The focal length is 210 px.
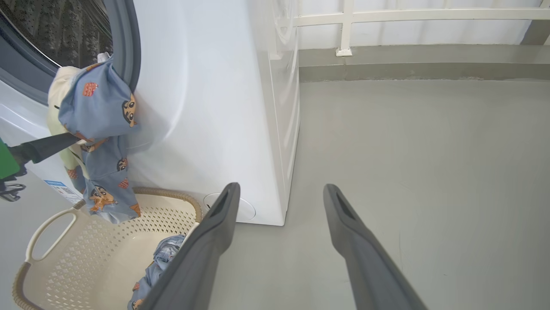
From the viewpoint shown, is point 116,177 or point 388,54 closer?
point 116,177

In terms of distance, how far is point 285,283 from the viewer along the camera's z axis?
0.384 metres

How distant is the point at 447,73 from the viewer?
794 mm

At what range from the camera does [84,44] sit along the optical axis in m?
0.495

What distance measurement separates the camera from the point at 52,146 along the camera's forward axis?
9.15 inches

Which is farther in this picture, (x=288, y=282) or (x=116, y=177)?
(x=288, y=282)

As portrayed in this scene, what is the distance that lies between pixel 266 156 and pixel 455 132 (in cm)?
62.5

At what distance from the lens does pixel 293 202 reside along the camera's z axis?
19.77 inches

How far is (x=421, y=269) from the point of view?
0.371m

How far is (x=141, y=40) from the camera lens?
0.765 feet

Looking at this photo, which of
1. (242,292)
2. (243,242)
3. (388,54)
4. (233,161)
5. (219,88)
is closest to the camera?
(219,88)

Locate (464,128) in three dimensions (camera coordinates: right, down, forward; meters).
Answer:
(0.569, -0.075, 0.610)

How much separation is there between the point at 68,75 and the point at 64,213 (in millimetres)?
261

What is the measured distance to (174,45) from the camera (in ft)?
0.752

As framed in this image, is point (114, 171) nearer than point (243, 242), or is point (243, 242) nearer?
point (114, 171)

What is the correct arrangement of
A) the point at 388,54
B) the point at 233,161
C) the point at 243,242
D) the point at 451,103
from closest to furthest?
the point at 233,161 < the point at 243,242 < the point at 451,103 < the point at 388,54

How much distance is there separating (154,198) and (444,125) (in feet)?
2.658

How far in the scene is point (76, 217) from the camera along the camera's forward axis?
40.0 cm

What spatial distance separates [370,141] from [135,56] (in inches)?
23.29

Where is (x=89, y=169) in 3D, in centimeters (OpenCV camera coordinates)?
(-28.1, 2.5, 30.8)

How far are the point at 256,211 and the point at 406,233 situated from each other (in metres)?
0.308

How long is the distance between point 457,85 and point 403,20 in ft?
1.069

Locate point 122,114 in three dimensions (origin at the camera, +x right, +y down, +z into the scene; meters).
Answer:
(-0.201, -0.051, 0.272)
